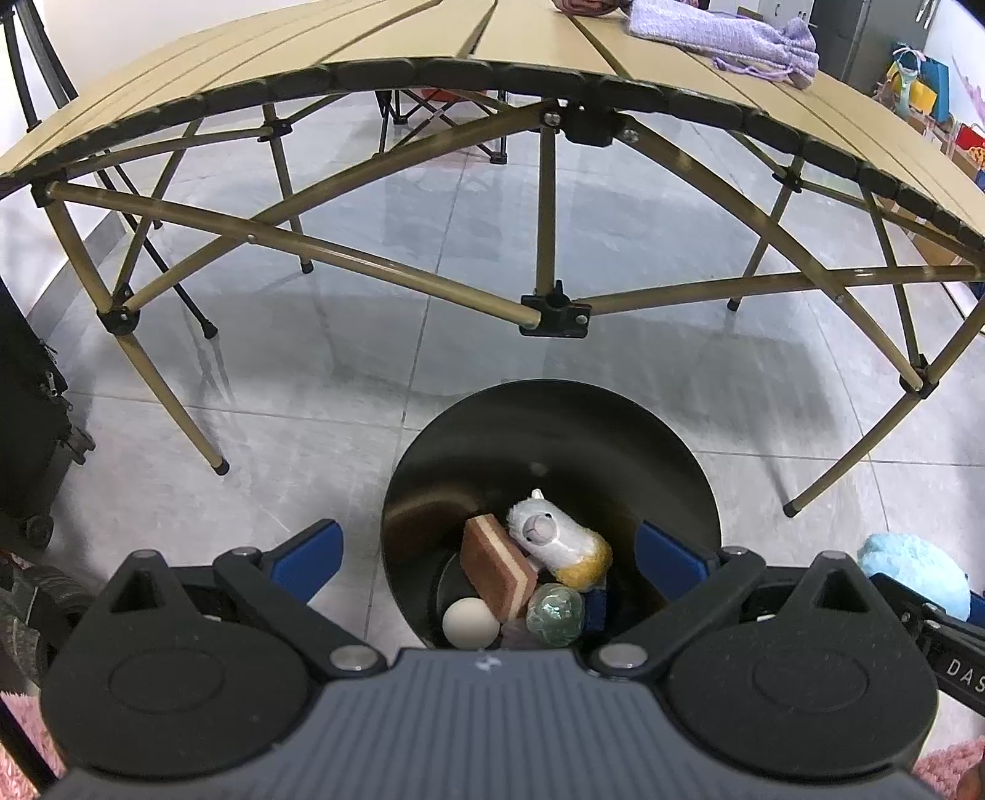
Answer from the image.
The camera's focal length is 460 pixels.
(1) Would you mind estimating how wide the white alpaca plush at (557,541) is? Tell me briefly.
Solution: The white alpaca plush at (557,541): about 0.056 metres.
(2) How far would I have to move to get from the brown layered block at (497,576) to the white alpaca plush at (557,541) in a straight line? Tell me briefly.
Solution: 0.072 metres or so.
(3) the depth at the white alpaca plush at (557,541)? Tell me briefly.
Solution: About 0.406 metres.
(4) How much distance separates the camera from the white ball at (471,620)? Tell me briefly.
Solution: About 0.441 metres from the camera.
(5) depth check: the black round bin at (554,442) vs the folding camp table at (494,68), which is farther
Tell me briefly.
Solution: Farther: the black round bin
